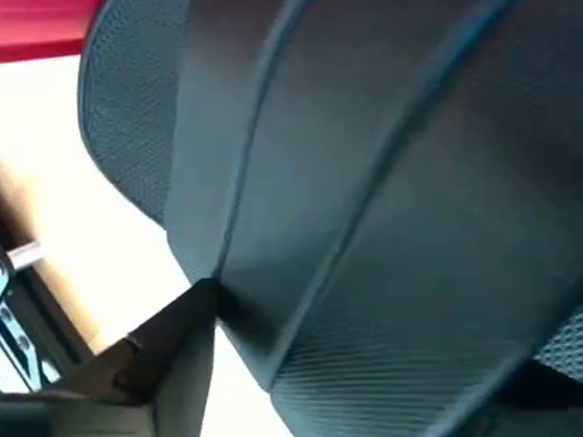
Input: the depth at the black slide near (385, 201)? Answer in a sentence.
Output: The distance between the lens and the black slide near (385, 201) is 7 cm.
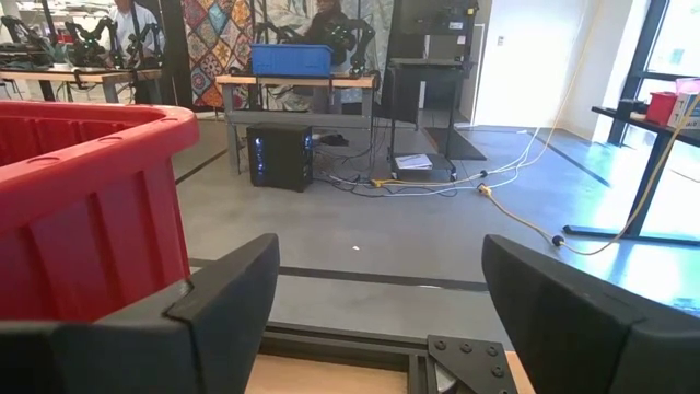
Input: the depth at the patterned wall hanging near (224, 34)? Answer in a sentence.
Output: The distance between the lens and the patterned wall hanging near (224, 34) is 492 cm.
